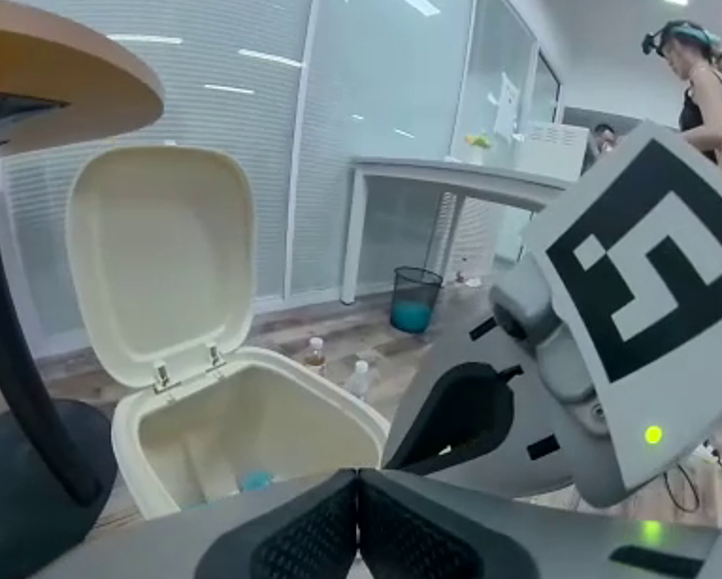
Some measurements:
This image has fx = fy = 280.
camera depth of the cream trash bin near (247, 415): 37.4 centimetres.
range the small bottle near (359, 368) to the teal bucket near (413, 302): 70.4 centimetres.
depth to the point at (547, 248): 9.2 centimetres.
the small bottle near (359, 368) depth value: 77.2 centimetres.
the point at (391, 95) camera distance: 140.4 centimetres.
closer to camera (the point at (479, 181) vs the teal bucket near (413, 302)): The point at (479, 181).
